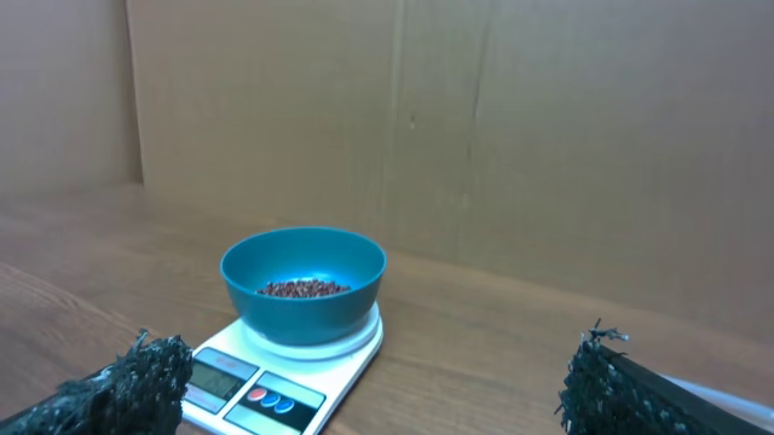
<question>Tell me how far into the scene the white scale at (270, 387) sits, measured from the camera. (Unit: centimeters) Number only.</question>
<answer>34.4</answer>
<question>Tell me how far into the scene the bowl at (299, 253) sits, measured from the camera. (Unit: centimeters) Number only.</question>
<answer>48.0</answer>
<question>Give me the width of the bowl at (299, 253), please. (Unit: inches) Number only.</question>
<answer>5.5</answer>
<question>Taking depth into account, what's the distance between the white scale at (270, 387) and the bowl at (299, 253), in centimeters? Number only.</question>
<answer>17.2</answer>
